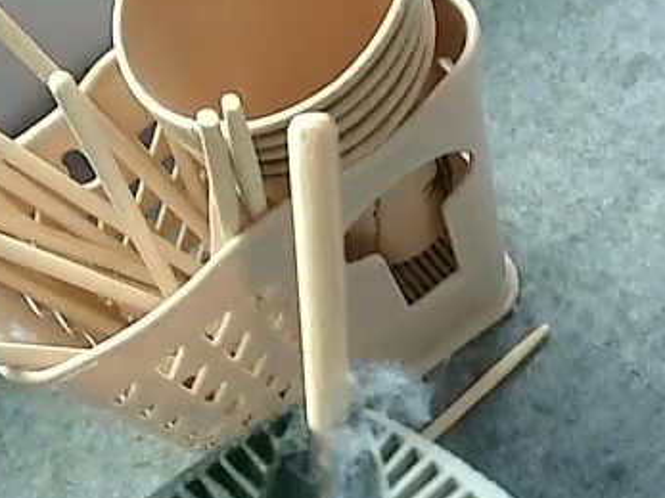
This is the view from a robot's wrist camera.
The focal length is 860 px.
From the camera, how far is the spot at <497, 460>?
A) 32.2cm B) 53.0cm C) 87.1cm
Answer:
A
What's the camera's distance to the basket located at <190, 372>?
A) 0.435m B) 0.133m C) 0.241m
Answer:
C
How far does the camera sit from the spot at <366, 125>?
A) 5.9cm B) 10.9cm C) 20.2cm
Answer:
C
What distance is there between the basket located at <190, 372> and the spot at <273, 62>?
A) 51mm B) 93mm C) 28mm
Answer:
B
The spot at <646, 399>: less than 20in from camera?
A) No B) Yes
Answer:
B
